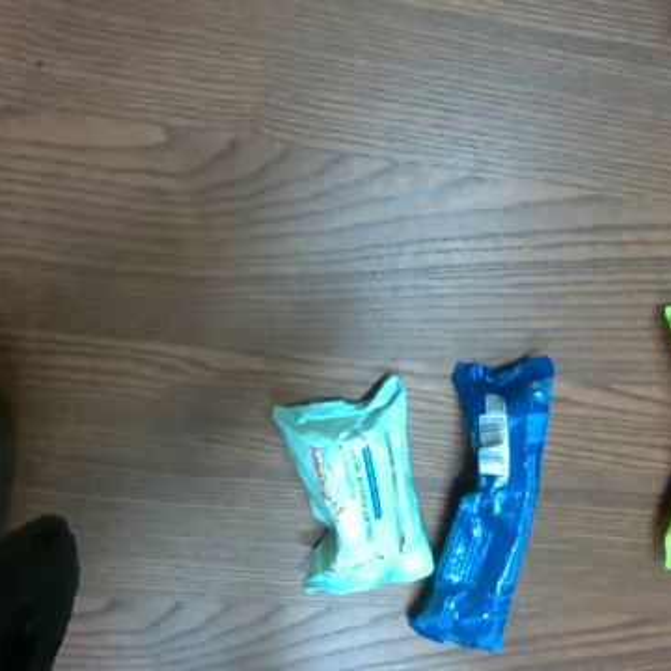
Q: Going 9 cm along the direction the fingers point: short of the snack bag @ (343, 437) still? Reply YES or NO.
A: YES
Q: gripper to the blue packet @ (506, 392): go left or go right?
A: right
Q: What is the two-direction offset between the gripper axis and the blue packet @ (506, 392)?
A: 7.2 cm right, 11.8 cm down
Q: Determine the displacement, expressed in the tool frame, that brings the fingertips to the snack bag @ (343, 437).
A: 2.4 cm left, 12.8 cm down, 21.1 cm forward
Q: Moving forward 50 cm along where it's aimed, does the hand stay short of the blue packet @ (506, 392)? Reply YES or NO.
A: NO
